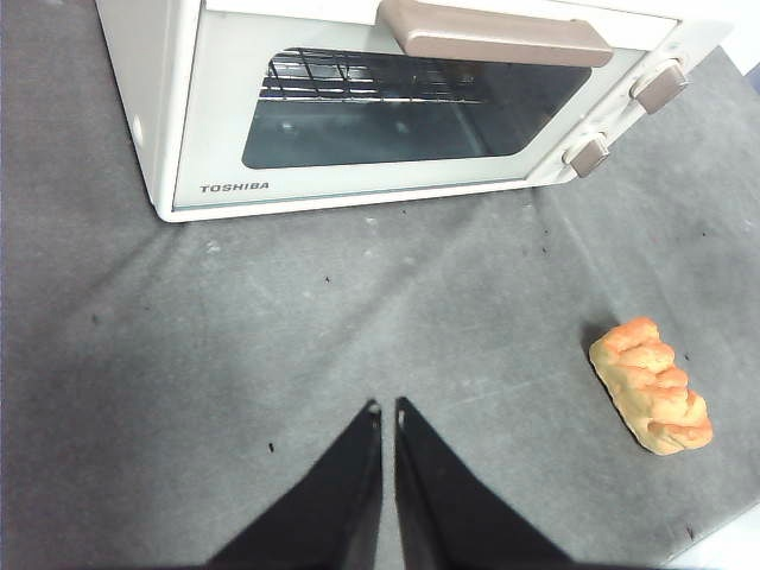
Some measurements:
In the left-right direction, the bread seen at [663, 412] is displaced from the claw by eight inches right.
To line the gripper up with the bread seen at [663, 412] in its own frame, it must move six inches down.
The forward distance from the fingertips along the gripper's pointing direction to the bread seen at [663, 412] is nine inches.
